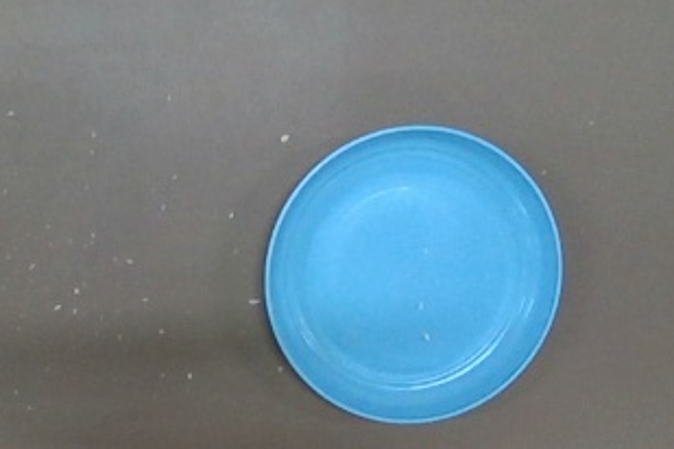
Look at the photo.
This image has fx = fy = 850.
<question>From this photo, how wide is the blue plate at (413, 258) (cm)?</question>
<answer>19.9</answer>
